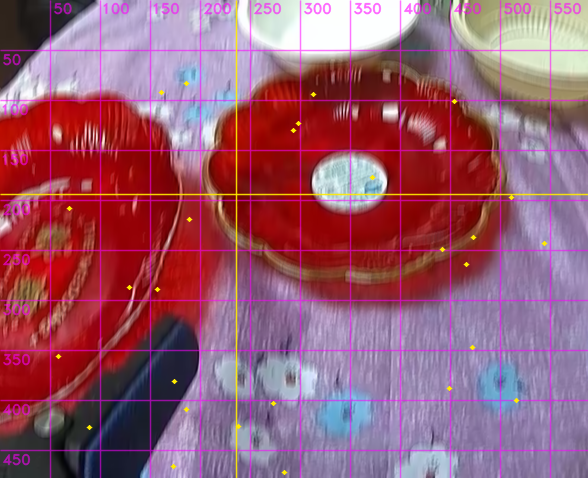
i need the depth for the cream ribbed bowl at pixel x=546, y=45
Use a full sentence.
From where the picture was taken, the cream ribbed bowl at pixel x=546, y=45 is about 32.1 cm away.
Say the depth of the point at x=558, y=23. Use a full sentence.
From where the picture was taken, the point at x=558, y=23 is about 31.9 cm away.
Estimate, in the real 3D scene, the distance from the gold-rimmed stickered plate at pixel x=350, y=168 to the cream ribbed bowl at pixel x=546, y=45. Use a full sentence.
In the real scene, the gold-rimmed stickered plate at pixel x=350, y=168 and the cream ribbed bowl at pixel x=546, y=45 are separated by 21.1 cm, point to point.
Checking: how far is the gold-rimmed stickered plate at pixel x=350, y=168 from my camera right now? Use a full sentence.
In camera coordinates, the gold-rimmed stickered plate at pixel x=350, y=168 has a depth of 27.5 cm.
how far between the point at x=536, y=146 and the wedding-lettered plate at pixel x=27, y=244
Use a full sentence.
A straight line from the point at x=536, y=146 to the wedding-lettered plate at pixel x=27, y=244 would be 32.9 cm long.
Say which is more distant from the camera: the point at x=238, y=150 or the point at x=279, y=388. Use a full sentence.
Measured from the camera, the farther of the point at x=238, y=150 and the point at x=279, y=388 is the point at x=238, y=150.
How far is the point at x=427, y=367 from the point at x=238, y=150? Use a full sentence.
As the crow flies, the point at x=427, y=367 to the point at x=238, y=150 is 16.1 cm.
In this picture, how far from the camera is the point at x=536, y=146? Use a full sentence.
The point at x=536, y=146 appears at a camera distance of 27.0 cm.
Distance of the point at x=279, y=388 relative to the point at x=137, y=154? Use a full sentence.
The distance of the point at x=137, y=154 from the point at x=279, y=388 is about 14.6 cm.
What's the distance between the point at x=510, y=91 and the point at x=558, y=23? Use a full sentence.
The segment joining the point at x=510, y=91 and the point at x=558, y=23 has a length of 10.8 cm.
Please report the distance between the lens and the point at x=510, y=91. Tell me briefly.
The depth at the point at x=510, y=91 is 29.1 cm.
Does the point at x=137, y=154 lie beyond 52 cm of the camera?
No.
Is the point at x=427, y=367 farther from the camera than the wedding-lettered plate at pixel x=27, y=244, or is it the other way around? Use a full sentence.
As for the point at x=427, y=367 and the wedding-lettered plate at pixel x=27, y=244, the farther away is the wedding-lettered plate at pixel x=27, y=244.
